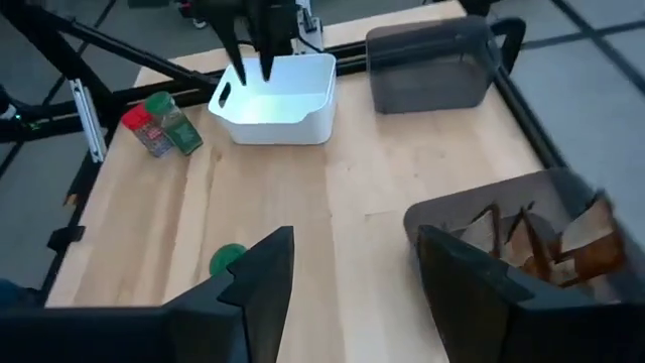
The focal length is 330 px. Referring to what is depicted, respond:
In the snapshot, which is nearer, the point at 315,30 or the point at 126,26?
the point at 315,30

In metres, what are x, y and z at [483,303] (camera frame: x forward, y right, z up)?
(0.068, 0.033, -0.025)

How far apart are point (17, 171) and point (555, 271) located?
105.04 inches

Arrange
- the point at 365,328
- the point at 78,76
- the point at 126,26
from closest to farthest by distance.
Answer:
1. the point at 365,328
2. the point at 78,76
3. the point at 126,26

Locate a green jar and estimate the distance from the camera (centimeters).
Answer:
[180,130], 54.5 centimeters

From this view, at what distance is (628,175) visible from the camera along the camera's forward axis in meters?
1.301

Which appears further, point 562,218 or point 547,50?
point 547,50

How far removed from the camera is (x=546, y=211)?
396 millimetres

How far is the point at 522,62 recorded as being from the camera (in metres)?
1.779

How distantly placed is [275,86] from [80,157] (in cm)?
191.2

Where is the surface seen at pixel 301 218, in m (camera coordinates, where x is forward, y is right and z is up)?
(0.468, -0.031, -0.052)

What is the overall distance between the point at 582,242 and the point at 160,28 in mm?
3145

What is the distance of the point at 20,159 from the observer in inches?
80.05

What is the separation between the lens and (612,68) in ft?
5.395

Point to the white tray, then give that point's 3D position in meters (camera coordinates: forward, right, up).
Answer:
(276, 96), at (0.629, -0.091, 0.165)

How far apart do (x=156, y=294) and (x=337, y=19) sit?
2.276 meters

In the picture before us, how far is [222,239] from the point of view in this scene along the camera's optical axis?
0.471 m

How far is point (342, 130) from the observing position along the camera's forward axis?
55.3 centimetres

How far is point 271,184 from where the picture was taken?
1.683 ft
